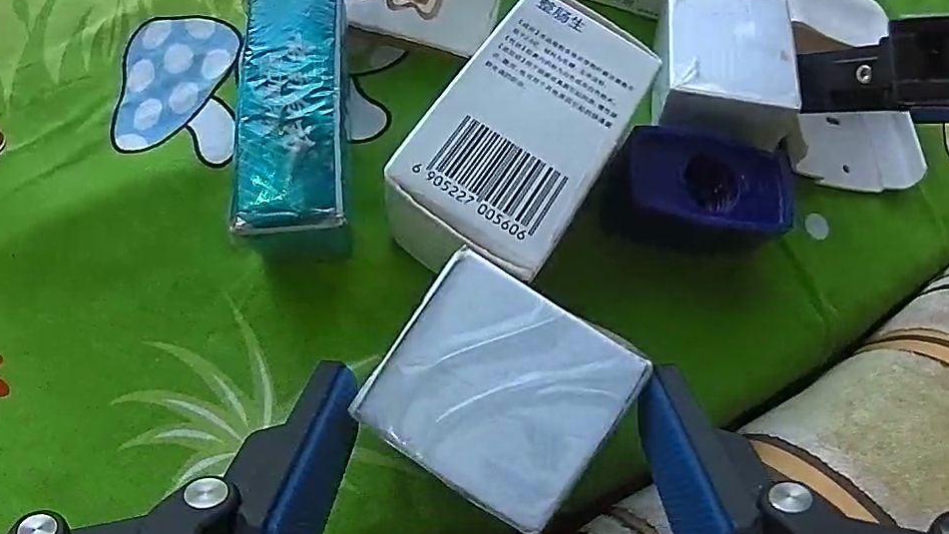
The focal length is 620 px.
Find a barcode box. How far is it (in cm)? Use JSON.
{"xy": [517, 123], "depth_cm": 13.9}
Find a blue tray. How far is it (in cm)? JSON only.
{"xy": [707, 188], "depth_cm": 16.4}
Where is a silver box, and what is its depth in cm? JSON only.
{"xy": [502, 387], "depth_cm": 11.0}
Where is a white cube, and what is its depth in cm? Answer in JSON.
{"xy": [726, 58], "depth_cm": 16.8}
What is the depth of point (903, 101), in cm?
13.0
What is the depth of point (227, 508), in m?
0.07
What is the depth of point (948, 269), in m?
0.20
